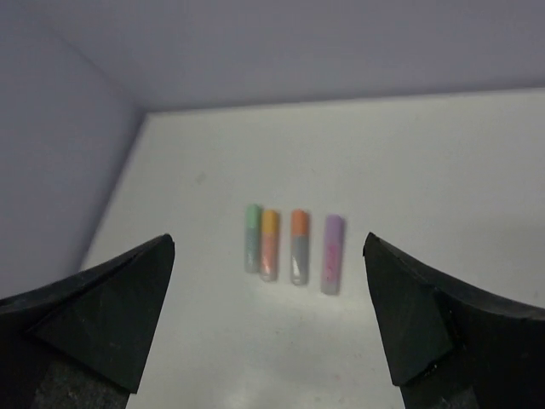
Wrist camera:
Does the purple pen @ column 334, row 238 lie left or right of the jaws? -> right
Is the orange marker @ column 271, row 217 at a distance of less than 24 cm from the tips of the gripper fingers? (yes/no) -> No.
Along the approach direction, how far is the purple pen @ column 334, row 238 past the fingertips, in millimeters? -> 208
